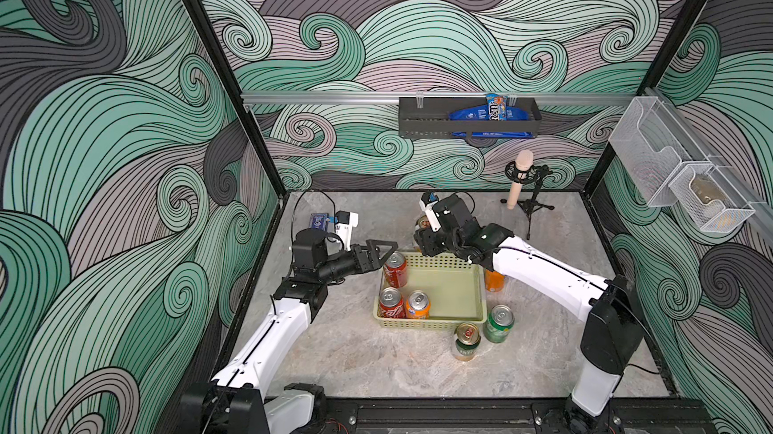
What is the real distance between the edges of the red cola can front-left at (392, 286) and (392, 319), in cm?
8.2
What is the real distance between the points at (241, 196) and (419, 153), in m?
0.60
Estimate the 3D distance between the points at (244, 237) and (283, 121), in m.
0.40
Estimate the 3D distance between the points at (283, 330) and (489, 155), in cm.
89.9
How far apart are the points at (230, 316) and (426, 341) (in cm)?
58.2
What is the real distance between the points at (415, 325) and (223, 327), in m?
0.55
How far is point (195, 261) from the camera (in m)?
0.81
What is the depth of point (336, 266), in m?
0.69
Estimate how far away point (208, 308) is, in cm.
85.4
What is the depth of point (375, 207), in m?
1.20
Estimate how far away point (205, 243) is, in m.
0.84
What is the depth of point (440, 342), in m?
0.87
